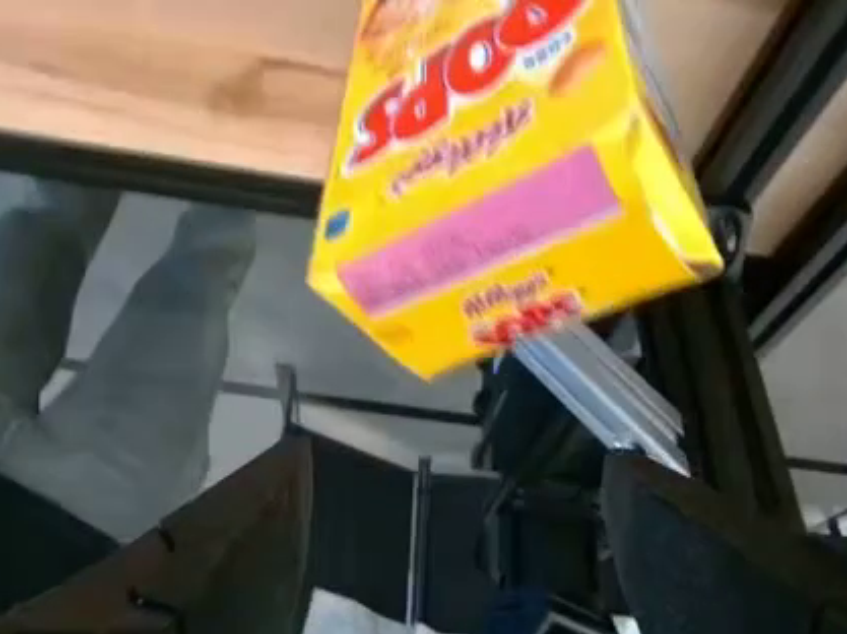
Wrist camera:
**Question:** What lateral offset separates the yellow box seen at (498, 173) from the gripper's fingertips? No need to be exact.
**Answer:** Approximately 7 mm right.

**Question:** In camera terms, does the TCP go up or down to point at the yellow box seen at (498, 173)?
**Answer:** I'd say up.

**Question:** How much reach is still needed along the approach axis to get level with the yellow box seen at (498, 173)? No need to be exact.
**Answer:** About 28 mm, forward only.

